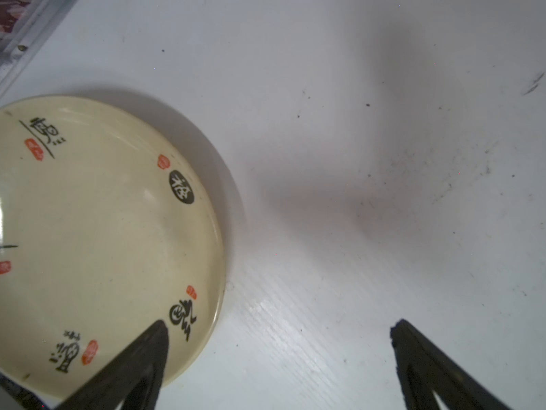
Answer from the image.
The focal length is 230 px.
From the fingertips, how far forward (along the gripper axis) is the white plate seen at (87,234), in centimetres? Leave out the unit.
4.7
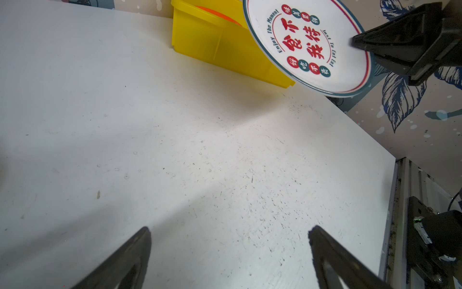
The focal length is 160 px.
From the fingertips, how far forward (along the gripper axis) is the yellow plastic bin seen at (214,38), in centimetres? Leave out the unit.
36.2
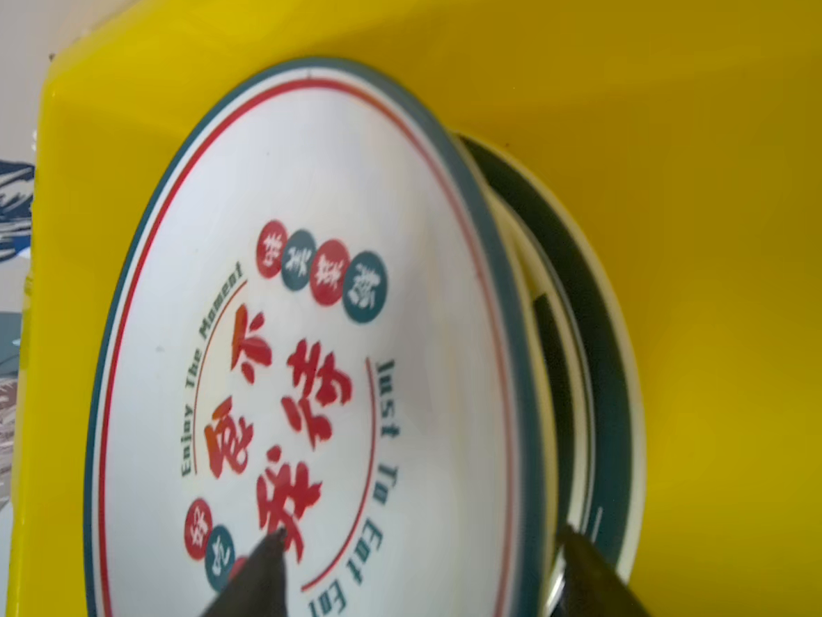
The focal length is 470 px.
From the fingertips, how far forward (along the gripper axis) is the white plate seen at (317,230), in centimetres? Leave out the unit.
6.5
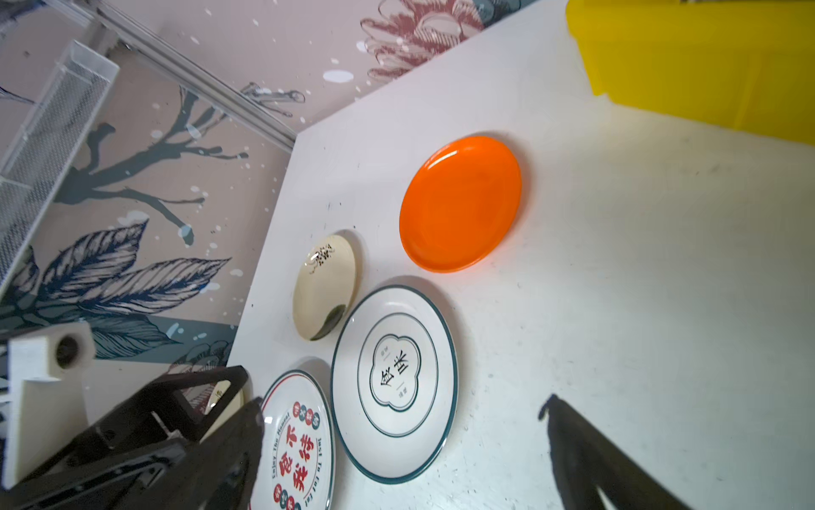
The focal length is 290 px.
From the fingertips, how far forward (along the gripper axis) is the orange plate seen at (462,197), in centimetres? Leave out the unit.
26.0
